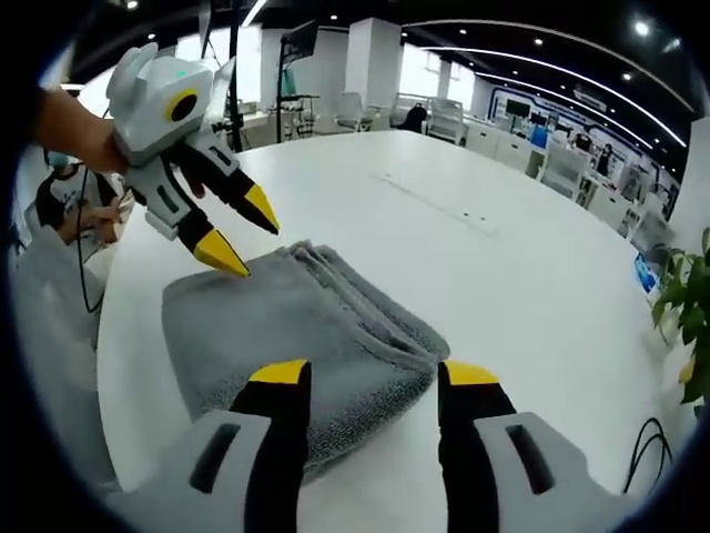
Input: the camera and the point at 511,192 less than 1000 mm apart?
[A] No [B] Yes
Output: [B] Yes
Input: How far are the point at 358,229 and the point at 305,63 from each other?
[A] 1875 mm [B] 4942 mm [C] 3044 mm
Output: [B] 4942 mm
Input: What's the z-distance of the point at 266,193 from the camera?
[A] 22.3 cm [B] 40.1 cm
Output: [B] 40.1 cm
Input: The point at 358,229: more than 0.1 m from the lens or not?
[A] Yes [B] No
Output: [A] Yes
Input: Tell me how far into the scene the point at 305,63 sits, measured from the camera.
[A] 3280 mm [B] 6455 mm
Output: [A] 3280 mm
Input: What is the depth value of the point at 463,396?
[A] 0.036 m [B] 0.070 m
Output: [B] 0.070 m
